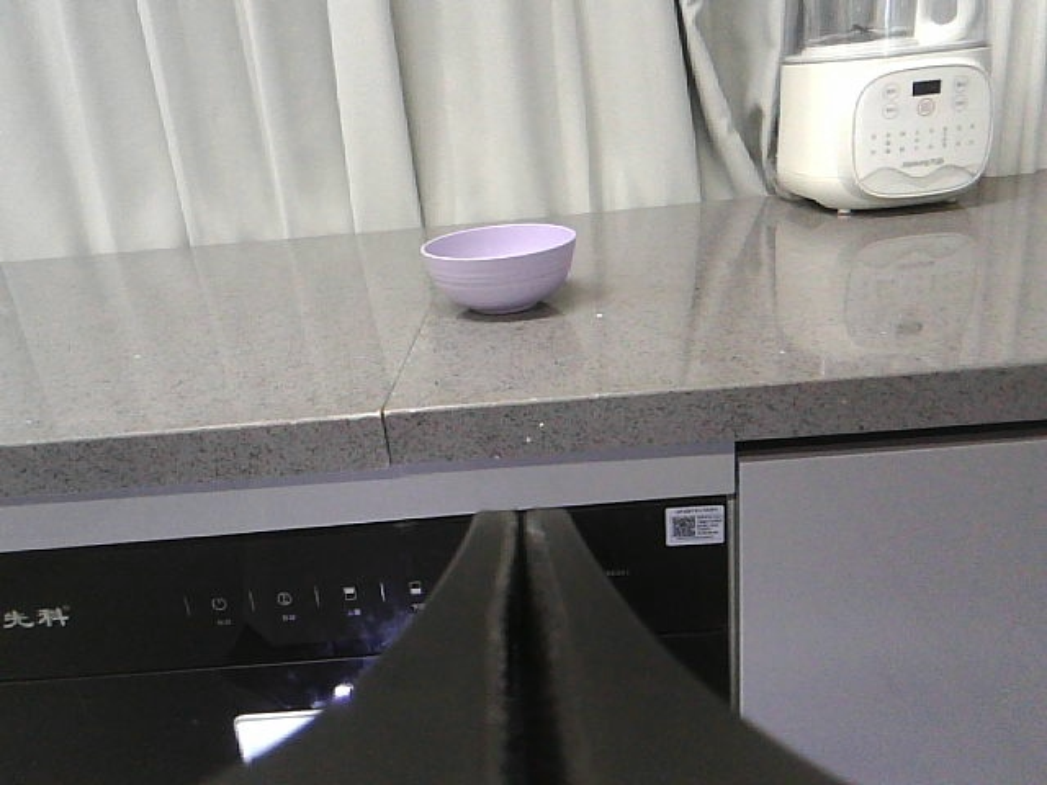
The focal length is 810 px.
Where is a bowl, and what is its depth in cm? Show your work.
Location: (499, 269)
Edge pixels: (427, 269), (568, 269)
Size in the image = 568 - 427 = 141 px
Physical size ~ 11.6 cm
Distance = focal length * physical size / size in the image = 810 * 11.6 / 141 = 66.6 cm
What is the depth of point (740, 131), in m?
1.08
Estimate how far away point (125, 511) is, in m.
0.56
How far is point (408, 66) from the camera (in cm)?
105.8
